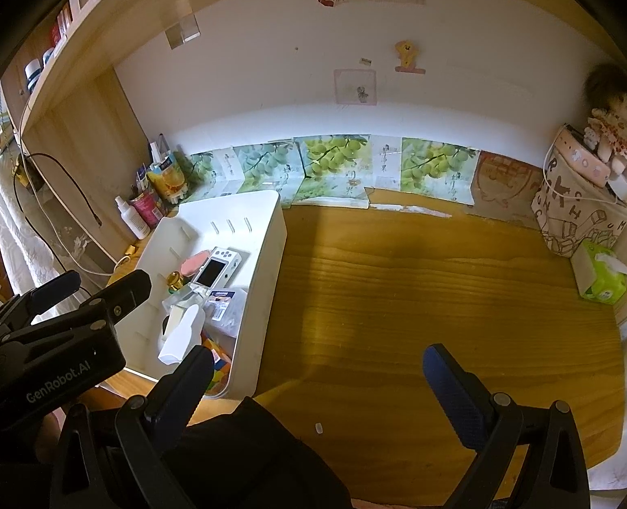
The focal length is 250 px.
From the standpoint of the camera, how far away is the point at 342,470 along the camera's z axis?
0.679 feet

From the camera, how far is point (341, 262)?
0.394 meters

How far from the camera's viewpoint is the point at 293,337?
329 millimetres

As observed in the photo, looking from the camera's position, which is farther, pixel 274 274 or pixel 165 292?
pixel 165 292

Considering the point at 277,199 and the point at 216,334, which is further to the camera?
the point at 277,199

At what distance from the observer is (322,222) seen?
457mm

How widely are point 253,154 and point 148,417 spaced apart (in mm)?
569

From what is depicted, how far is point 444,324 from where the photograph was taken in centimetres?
29.9

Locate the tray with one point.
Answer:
(271, 239)

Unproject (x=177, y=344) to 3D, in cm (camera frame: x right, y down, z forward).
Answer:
(-16.9, 10.8, 26.2)

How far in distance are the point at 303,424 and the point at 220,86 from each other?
607 mm

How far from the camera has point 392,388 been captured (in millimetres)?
262

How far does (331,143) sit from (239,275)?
1.030 feet

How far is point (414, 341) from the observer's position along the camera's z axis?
0.294 meters

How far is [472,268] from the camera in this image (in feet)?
1.124

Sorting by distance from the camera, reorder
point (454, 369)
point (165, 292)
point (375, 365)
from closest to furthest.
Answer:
point (454, 369), point (375, 365), point (165, 292)

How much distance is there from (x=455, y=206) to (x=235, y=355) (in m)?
0.457

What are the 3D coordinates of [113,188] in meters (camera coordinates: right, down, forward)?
(-0.498, -0.176, 0.464)
